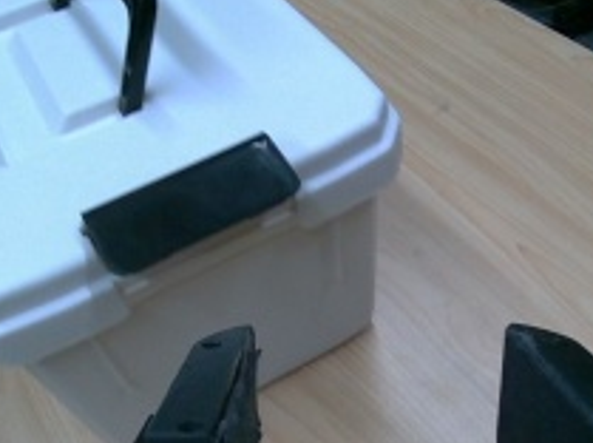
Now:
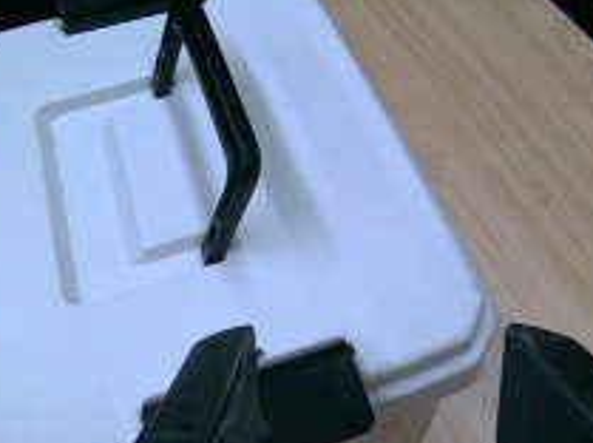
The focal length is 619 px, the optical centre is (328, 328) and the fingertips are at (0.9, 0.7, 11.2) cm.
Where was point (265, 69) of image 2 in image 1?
out of view
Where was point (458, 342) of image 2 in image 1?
[368, 127]
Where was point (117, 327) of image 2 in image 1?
[47, 174]
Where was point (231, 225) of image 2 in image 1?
[140, 70]
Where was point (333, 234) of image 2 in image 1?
[235, 72]
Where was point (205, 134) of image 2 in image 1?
[107, 25]
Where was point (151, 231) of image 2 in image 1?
[69, 102]
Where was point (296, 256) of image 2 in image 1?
[206, 94]
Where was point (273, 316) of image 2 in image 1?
[192, 139]
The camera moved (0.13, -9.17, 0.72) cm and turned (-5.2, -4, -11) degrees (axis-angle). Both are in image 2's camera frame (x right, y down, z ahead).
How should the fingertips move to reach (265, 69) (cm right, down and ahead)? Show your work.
Same point in image 1: out of view, so can't triangulate
Depth ≈ 27.5 cm
Right of the camera = (x - centre x) × depth / focal length = (265 - 328) × 27.5 / 619 = -2.8 cm
Down from the camera = (y - centre y) × depth / focal length = (69 - 328) × 27.5 / 619 = -11.5 cm
Offset = (right, down, depth) - fingertips = (-2.8, -11.5, 27.5) - (0.9, 0.7, 11.2) = (-3.7, -12.2, 16.3) cm
Would closing now pinch that exact spot? no
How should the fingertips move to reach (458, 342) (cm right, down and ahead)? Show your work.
Same point in image 1: (368, 127)
Lens distortion: small
Corrected for the turn = (368, 127) rotated by (5.2, 4, 11) degrees = (458, 77)
Shift in y = 77 - 342 = -265 px
Pixels from centre = 77 - 328 = -251 px
Depth = (focal length × move down - pixels from centre × move ahead) / shift = (619 × (-9.17) - (-251) × 0.72) / (-265) = (-5676.23 - (-180.72)) / (-265) = -5495.51 / (-265) = 20.7 cm
Right of the camera = (x - centre x) × depth / focal length = (458 - 328) × 20.7 / 619 = 4.3 cm
Down from the camera = (y - centre y) × depth / focal length = (342 - 328) × 20.7 / 619 = 0.5 cm
Offset = (right, down, depth) - fingertips = (4.3, 0.5, 20.7) - (0.9, 0.7, 11.2) = (3.4, -0.2, 9.5) cm
Would closing now pinch that exact spot? no
